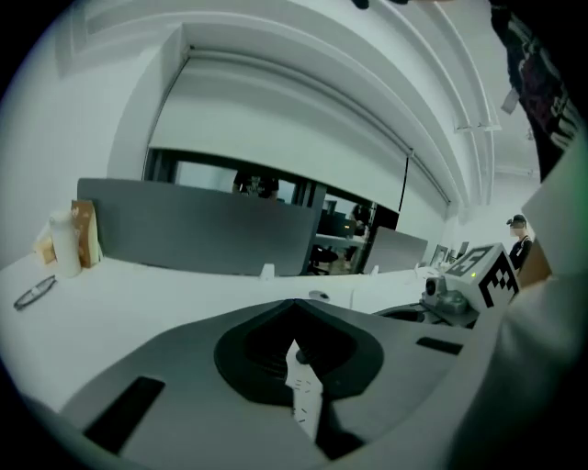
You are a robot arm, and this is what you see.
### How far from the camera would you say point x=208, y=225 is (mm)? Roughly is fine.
The range from the camera to point x=208, y=225 is 330 millimeters.

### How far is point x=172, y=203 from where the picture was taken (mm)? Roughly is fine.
From the viewpoint of this photo, point x=172, y=203 is 280 millimeters away.

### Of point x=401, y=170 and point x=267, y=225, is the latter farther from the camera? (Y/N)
N

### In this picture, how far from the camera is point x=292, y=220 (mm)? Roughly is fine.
The z-distance from the camera to point x=292, y=220 is 408 millimeters.

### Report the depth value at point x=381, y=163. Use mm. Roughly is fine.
The distance from the camera to point x=381, y=163 is 858 millimeters.

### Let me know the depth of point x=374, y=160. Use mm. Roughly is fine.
Judging by eye, point x=374, y=160 is 825 millimeters from the camera.

